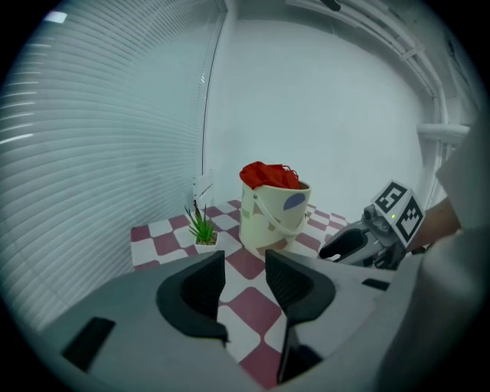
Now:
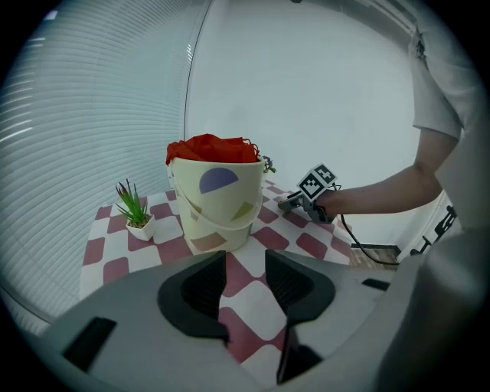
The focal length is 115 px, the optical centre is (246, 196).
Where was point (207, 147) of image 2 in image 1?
[260, 173]
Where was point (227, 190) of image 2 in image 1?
[299, 207]
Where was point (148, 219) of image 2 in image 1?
[214, 236]
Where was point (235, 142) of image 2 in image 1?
[277, 167]
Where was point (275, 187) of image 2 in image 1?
hidden
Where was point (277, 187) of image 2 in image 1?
hidden
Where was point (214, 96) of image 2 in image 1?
[225, 116]
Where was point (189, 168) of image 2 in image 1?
[278, 194]
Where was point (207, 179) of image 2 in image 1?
[289, 202]
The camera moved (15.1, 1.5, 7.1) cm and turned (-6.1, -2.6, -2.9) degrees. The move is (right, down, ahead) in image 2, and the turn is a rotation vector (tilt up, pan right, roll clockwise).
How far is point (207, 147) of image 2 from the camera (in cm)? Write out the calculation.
In image 1: (260, 173)
Lens distortion: small
Corrected for the turn = (260, 173) rotated by (6.1, 2.6, 2.9) degrees = (267, 161)
Shift in x = 267 - 207 = 60 px
Pixels from centre = 267 - 246 = 21 px
Depth = (focal length × move right - pixels from centre × move ahead) / shift = (115 × 15.1 - 21 × 7.1) / 60 = (1736.5 - 149.1) / 60 = 1587.4 / 60 = 26.5 cm
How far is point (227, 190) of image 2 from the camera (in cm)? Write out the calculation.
In image 1: (299, 207)
Lens distortion: small
Corrected for the turn = (299, 207) rotated by (6.1, 2.6, 2.9) degrees = (305, 198)
Shift in x = 305 - 227 = 78 px
Pixels from centre = 305 - 246 = 59 px
Depth = (focal length × move right - pixels from centre × move ahead) / shift = (115 × 15.1 - 59 × 7.1) / 78 = (1736.5 - 418.9) / 78 = 1317.6 / 78 = 16.9 cm
